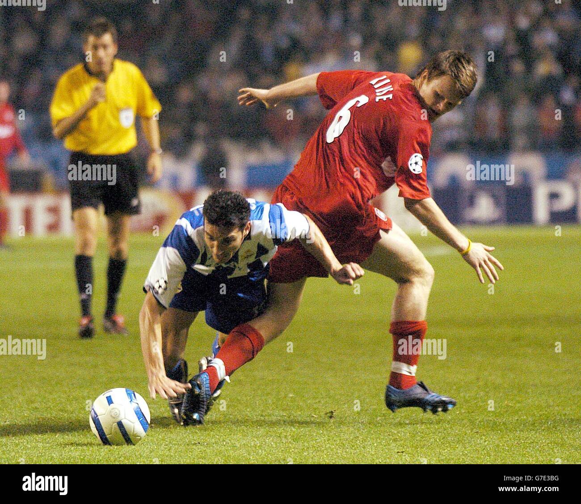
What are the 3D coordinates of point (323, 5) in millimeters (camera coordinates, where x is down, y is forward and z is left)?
(-4710, 35906, -628)

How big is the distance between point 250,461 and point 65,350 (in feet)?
17.7

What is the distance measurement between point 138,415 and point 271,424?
89 cm

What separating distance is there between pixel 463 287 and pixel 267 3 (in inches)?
744

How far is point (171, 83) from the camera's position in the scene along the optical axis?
114 feet

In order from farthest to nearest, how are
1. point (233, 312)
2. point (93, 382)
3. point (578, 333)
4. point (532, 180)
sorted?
point (532, 180) → point (578, 333) → point (93, 382) → point (233, 312)

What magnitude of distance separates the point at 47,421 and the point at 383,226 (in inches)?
69.4

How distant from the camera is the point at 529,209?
28.9 metres

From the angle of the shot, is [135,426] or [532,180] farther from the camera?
[532,180]

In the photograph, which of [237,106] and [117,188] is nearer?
[117,188]

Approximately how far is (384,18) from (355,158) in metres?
26.5

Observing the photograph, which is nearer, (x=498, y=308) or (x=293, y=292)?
(x=293, y=292)

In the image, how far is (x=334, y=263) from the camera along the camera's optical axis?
25.2 feet

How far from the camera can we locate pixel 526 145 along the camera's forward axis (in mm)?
30344

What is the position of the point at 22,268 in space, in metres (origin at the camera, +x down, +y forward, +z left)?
(0.19, 21.62, 3.09)

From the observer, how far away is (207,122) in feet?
107

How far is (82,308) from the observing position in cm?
1289

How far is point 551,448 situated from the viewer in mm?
7180

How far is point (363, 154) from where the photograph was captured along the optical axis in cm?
866

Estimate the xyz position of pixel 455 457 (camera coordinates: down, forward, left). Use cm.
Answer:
(75, 687, -60)

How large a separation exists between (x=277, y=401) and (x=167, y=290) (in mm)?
1880

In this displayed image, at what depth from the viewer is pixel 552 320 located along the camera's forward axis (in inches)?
564
